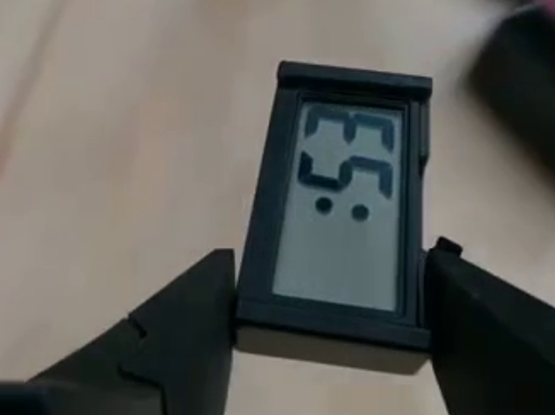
Question: The grey display, the small black clock: which is bigger in real life?
Answer: The small black clock.

Question: In the image, should the small black clock move up or down to reach the grey display?
Answer: Up.

